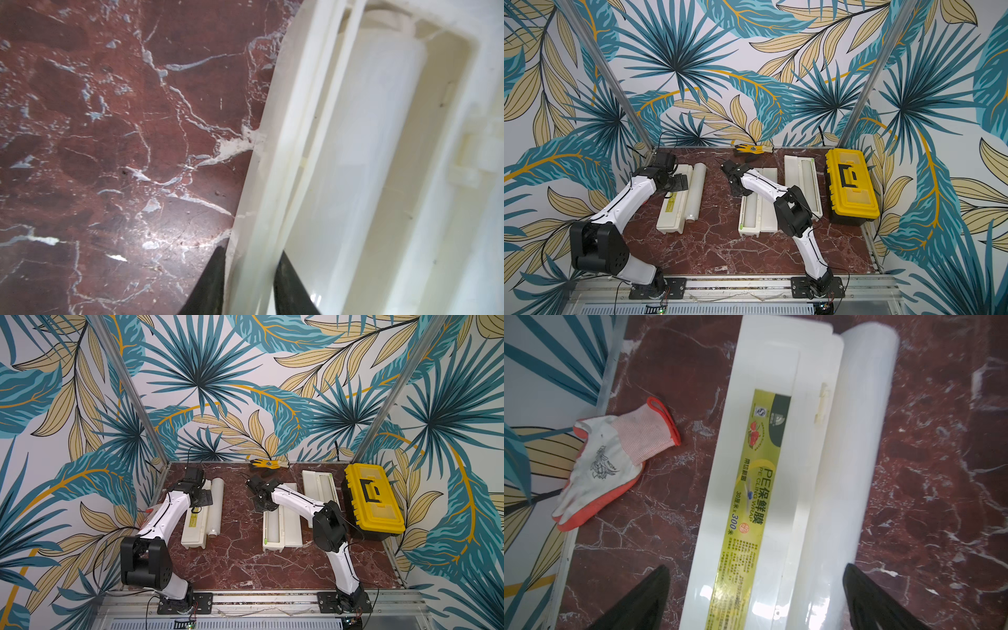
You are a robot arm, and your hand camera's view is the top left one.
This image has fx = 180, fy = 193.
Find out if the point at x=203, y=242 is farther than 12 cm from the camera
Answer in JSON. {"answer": true}
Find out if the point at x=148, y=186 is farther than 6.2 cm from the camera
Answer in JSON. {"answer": true}
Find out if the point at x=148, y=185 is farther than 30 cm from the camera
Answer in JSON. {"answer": false}
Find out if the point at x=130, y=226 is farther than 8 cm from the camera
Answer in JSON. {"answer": true}
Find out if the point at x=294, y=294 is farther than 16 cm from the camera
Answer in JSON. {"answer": false}
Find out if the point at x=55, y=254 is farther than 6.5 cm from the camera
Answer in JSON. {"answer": true}
